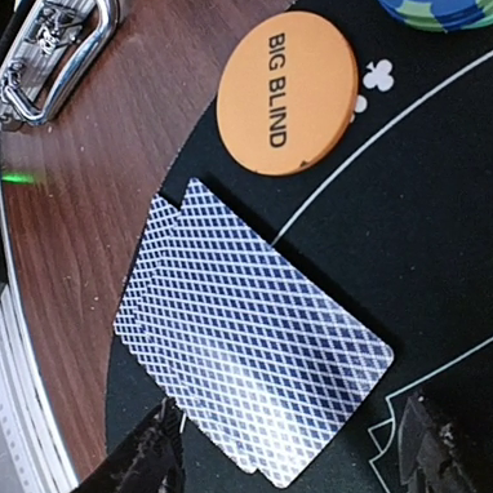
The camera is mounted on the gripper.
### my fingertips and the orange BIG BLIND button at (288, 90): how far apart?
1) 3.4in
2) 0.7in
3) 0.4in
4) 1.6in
1)

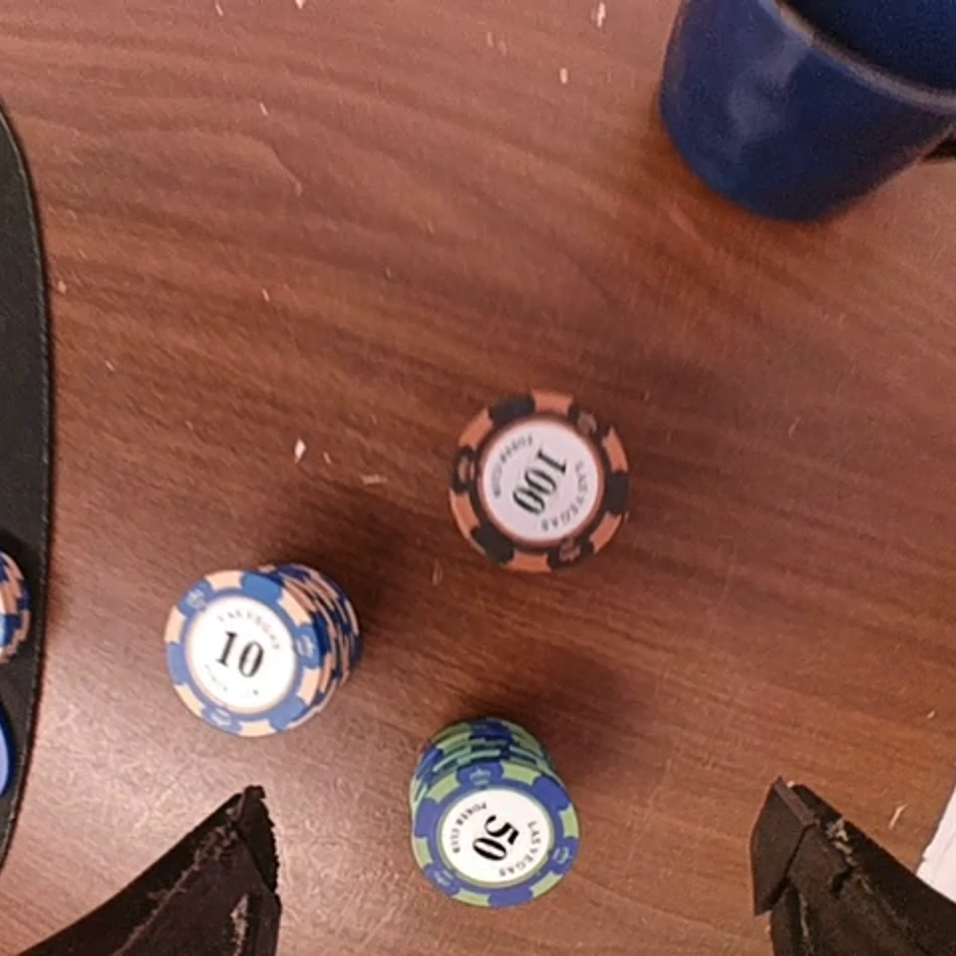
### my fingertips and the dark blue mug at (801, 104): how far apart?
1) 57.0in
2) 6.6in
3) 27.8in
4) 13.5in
2)

